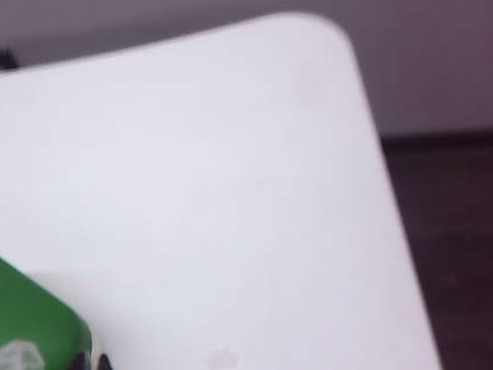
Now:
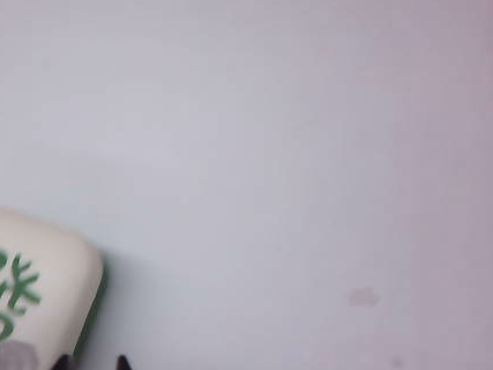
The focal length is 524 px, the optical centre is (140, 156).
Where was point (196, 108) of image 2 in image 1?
[46, 204]
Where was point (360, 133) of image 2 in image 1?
[199, 198]
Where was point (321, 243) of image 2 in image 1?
[176, 313]
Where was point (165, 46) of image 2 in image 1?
[13, 152]
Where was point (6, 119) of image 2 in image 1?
out of view
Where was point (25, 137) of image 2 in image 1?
out of view
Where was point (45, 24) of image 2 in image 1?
out of view
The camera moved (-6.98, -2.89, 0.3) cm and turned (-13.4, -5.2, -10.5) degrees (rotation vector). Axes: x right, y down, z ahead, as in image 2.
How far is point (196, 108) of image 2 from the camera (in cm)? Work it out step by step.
Same point in image 1: (46, 204)
Lens distortion: small
With the camera's turn undone = (46, 204) rotated by (13.4, 5.2, 10.5) degrees = (98, 68)
Parallax in x = 98 - 196 = -98 px
Pixels from centre = 98 - 140 = -42 px
Depth = (focal length × move right - pixels from centre × move ahead) / parallax = (524 × (-6.98) - (-42) × 0.3) / (-98) = (-3657.52 - (-12.6)) / (-98) = -3644.92 / (-98) = 37.2 cm
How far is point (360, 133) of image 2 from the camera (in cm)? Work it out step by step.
Same point in image 1: (199, 198)
Lens distortion: small
With the camera's turn undone = (199, 198) rotated by (13.4, 5.2, 10.5) degrees = (251, 90)
Parallax in x = 251 - 360 = -109 px
Pixels from centre = 251 - 140 = 111 px
Depth = (focal length × move right - pixels from centre × move ahead) / parallax = (524 × (-6.98) - 111 × 0.3) / (-109) = (-3657.52 - 33.3) / (-109) = -3690.82 / (-109) = 33.9 cm
